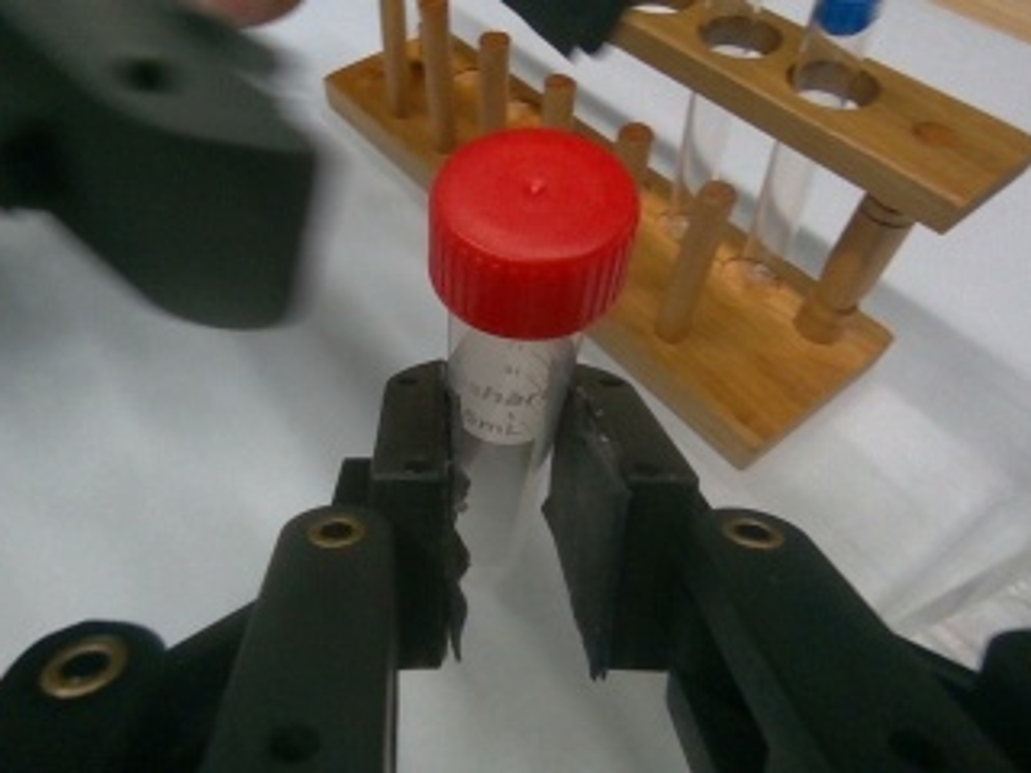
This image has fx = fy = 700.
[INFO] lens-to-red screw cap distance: 5.6 centimeters
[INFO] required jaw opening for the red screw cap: 1.6 centimeters
